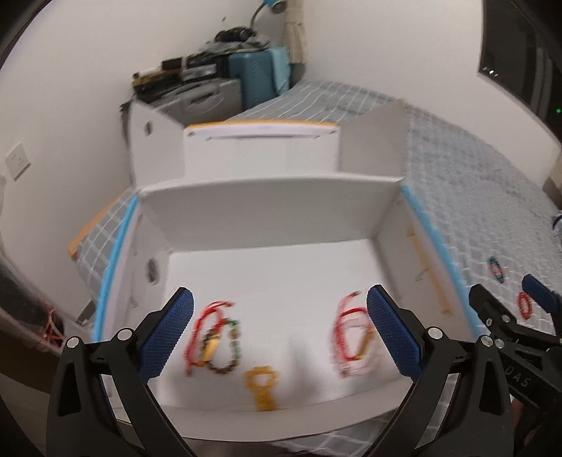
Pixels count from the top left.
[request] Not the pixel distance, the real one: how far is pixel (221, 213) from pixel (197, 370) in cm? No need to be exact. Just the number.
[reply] 19
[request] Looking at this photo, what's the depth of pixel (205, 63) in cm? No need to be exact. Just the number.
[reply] 65
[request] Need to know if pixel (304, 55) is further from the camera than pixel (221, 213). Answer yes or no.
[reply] Yes.
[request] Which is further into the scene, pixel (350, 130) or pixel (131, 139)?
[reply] pixel (350, 130)
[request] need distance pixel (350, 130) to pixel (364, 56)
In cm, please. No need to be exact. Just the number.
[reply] 87
